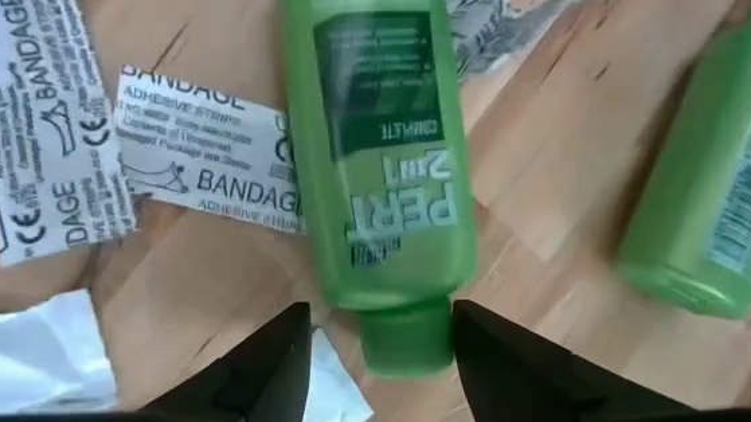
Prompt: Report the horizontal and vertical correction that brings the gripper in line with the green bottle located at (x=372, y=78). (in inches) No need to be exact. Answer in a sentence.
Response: Correction is 0 inches left and 2 inches up.

